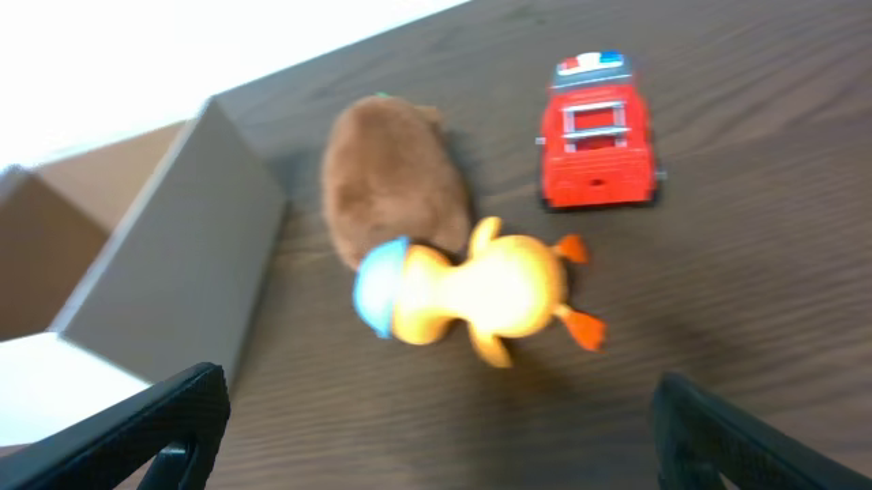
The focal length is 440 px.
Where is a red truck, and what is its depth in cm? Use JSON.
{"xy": [601, 172], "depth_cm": 23.1}
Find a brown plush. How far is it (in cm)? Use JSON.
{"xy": [391, 183], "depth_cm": 24.1}
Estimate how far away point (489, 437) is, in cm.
19.8
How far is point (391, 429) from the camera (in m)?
0.21
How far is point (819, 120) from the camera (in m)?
0.25
